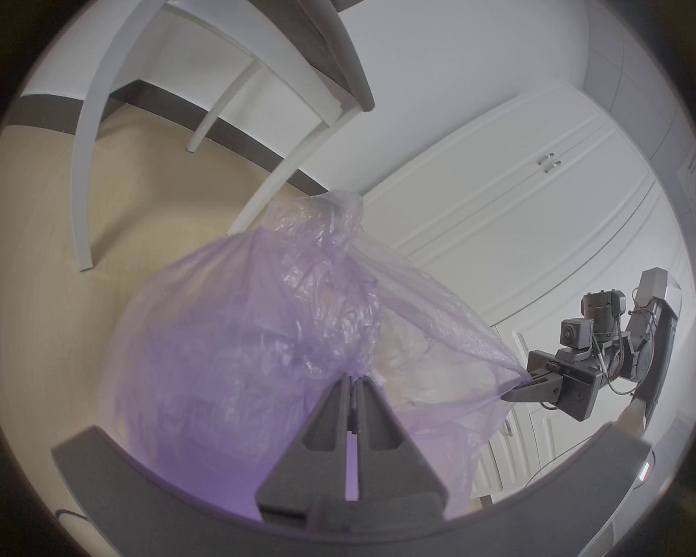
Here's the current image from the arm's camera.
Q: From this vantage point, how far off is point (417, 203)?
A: That's 758mm.
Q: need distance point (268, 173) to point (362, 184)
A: Approximately 582mm.
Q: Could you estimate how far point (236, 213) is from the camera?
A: Point (236, 213) sits about 486mm away.
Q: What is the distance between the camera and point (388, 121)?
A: 749mm or so.
